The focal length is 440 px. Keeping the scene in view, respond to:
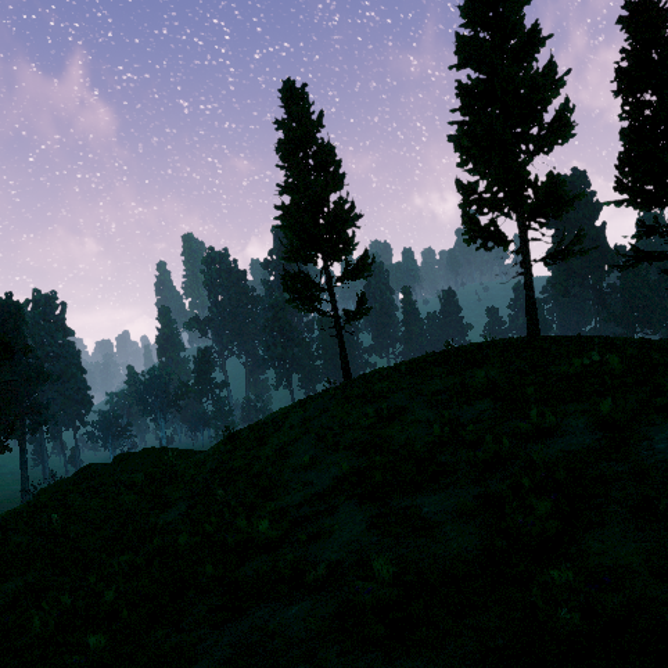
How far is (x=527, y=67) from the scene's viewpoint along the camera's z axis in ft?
62.2

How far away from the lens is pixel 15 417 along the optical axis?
66735 millimetres

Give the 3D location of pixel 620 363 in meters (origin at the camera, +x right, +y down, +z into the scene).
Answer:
(7.46, 0.83, 11.54)

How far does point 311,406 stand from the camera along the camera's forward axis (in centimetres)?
1910

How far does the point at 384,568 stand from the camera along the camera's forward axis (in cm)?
431

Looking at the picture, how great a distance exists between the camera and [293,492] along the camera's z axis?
38.5ft

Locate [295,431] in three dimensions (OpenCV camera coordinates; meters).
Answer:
(-1.52, 3.97, 17.47)

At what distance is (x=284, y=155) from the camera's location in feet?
77.7

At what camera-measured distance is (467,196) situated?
18134 mm

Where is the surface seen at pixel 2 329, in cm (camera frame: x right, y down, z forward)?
(-5516, -48, 7386)

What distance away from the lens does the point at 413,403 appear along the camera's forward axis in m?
13.9

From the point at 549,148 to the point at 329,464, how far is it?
14.6 meters

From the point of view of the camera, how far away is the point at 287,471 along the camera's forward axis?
46.8 feet

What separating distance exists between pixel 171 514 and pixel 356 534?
11.6 meters
